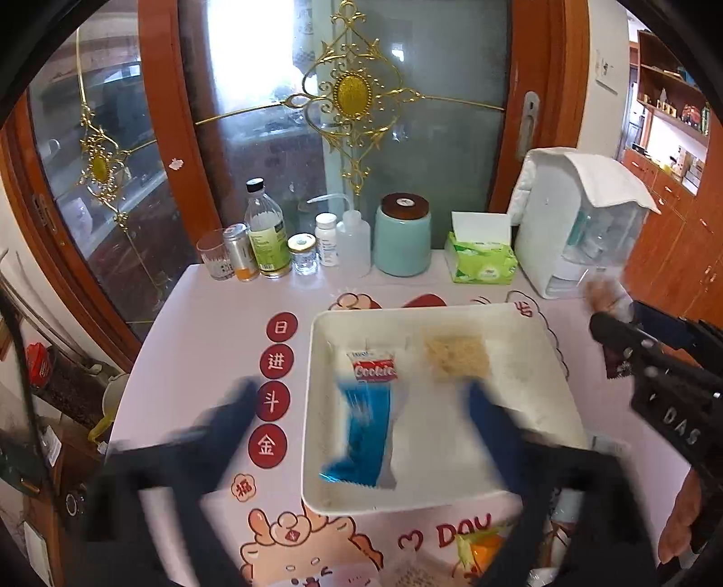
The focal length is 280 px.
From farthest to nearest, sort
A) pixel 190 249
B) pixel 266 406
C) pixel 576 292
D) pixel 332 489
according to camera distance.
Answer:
pixel 190 249 → pixel 576 292 → pixel 266 406 → pixel 332 489

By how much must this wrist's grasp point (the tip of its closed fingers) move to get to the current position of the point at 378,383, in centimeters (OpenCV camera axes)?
(2.7, 7.2, 24.0)

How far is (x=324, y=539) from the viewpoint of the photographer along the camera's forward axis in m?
0.235

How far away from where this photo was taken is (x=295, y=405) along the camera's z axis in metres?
0.361

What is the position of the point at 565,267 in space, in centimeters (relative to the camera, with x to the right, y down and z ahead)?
(37.1, -7.0, 39.6)

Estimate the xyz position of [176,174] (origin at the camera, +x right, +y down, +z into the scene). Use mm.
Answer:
(-373, -269, 429)

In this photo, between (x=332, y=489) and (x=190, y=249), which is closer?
(x=332, y=489)

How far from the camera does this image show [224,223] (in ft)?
1.806

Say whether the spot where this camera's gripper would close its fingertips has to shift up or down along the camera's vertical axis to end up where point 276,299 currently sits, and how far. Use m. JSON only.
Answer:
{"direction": "up", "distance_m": 0.047}

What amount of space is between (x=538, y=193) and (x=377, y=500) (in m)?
0.562

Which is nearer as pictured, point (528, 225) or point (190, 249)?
point (528, 225)

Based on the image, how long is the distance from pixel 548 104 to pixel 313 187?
0.525 m

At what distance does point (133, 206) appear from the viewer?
50.8cm

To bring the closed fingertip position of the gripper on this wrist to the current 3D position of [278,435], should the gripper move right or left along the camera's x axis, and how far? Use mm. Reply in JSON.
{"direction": "left", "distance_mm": 108}

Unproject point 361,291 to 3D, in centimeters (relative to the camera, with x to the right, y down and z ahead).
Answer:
(0.4, -2.6, 51.1)

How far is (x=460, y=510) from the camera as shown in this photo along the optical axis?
0.252 m

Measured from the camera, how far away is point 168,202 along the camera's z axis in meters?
0.522

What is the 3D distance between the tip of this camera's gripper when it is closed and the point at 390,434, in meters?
0.240

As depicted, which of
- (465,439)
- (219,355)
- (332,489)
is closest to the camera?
(332,489)

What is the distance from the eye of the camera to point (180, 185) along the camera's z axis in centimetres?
44.8

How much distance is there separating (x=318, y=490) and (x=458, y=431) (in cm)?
19.3

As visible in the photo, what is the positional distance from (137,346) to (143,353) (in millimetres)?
757

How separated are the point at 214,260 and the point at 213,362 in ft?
0.734

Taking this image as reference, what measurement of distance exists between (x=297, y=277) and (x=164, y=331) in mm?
300

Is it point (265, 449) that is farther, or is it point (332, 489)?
point (265, 449)

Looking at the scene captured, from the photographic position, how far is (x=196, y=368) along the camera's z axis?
15.74 inches

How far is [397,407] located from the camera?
1.160ft
